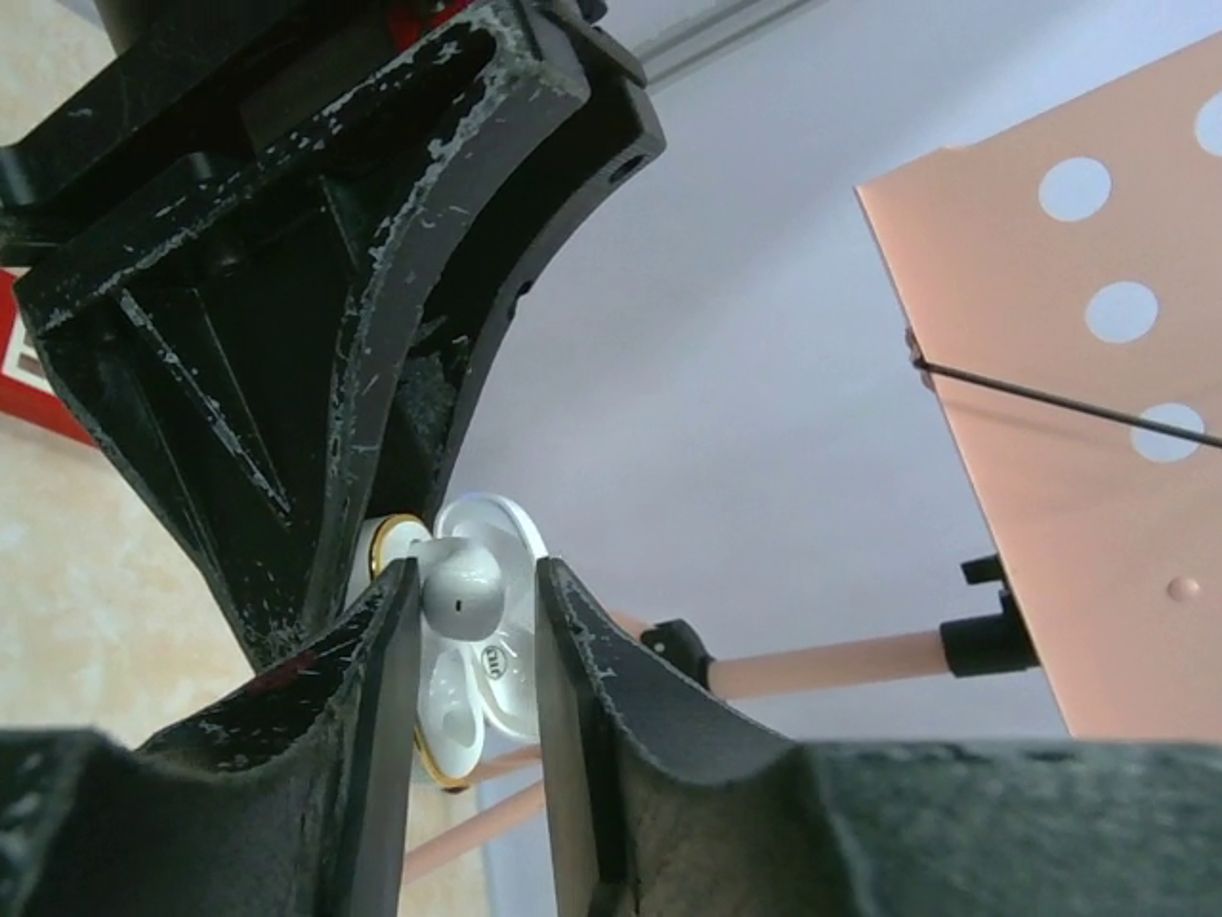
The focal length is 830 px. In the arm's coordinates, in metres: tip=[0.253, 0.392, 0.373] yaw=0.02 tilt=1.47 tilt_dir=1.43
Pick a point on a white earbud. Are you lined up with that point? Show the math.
White earbud: pixel (461, 587)
Going straight down, the gripper lands at: (476, 578)
Offset right in the image: about -0.002 m
Offset up in the image: about -0.002 m
Image right, in the arm's axes = (cos(yaw), sin(yaw)) = (cos(0.02), sin(0.02)) = (1.000, 0.020)
Image up, in the arm's axes = (-sin(yaw), cos(yaw)) = (-0.020, 1.000)
Move = offset right * image right + offset up * image up = -0.002 * (1.000, 0.020) + (-0.002) * (-0.020, 1.000) = (-0.002, -0.002) m
Target = tip + move = (0.253, 0.392) + (-0.002, -0.002) = (0.251, 0.390) m
Distance to move = sqrt((-0.002)^2 + (-0.002)^2) = 0.003 m
Lined up (within 0.02 m)? 0.003 < 0.02, so yes
